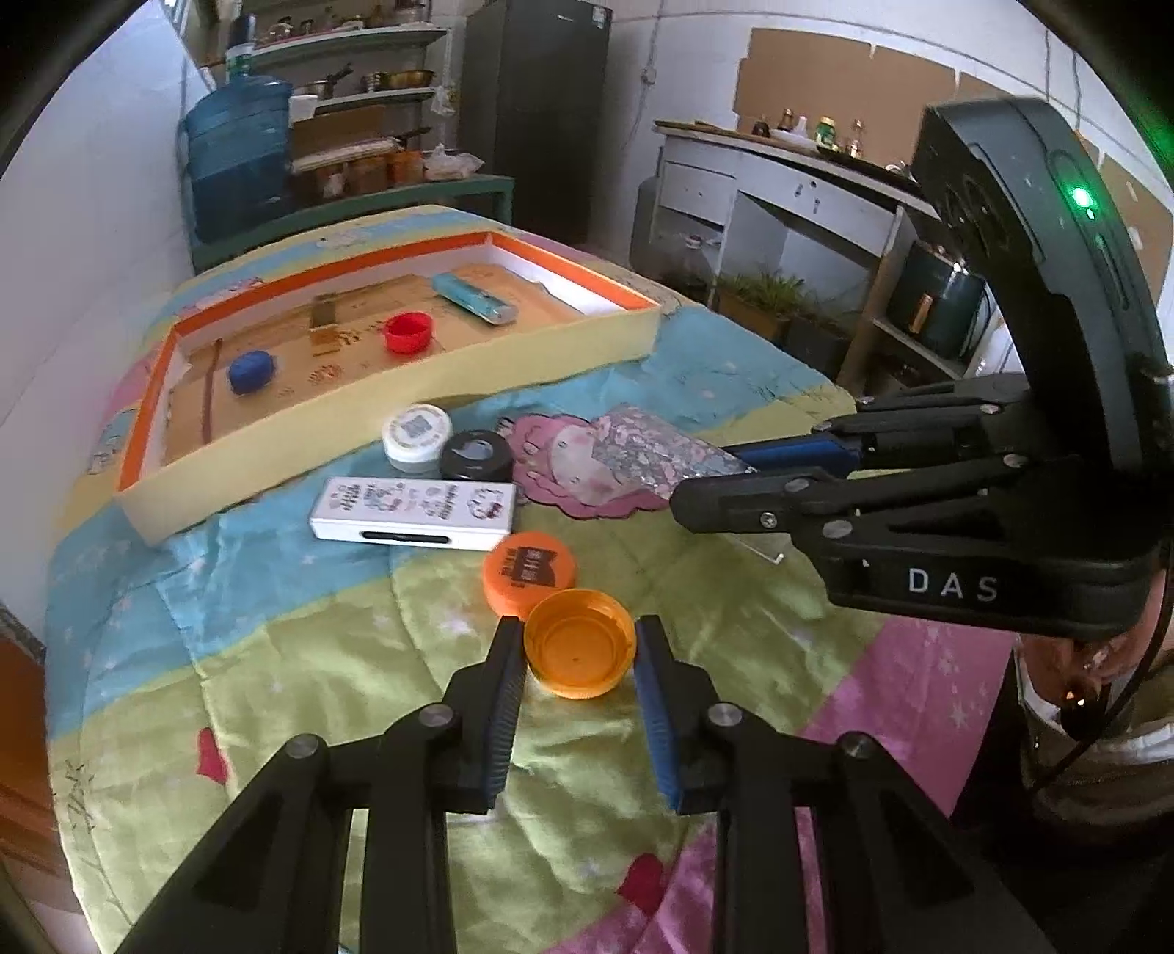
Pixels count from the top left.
If you ran a tape measure from the lens to each object, which of the light blue tube or the upturned orange cap at 582,644 would give the larger reading?

the light blue tube

Seen by the camera, which item is not farther right, the blue cap at 252,371 or the black lid at 475,456?

the blue cap

If the aim is to nudge the light blue tube so it ends up further from the blue cap at 252,371, should the gripper contact the light blue tube on its left or right side from the camera's perspective?

left

